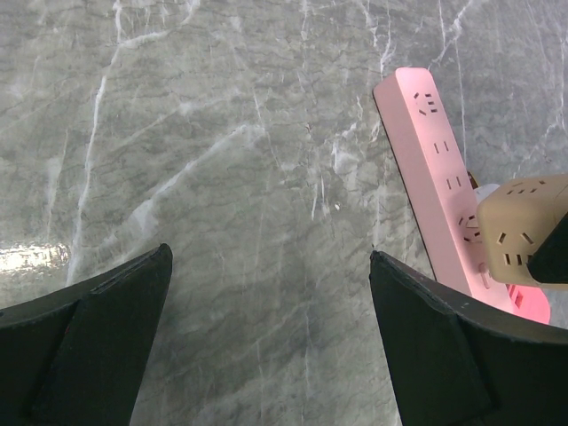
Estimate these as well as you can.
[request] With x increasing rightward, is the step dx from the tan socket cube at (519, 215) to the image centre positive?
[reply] No
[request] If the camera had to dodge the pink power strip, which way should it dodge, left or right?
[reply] Left
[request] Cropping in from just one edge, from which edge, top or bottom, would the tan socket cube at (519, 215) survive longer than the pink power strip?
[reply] Top
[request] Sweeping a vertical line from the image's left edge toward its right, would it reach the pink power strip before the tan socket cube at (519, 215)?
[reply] Yes
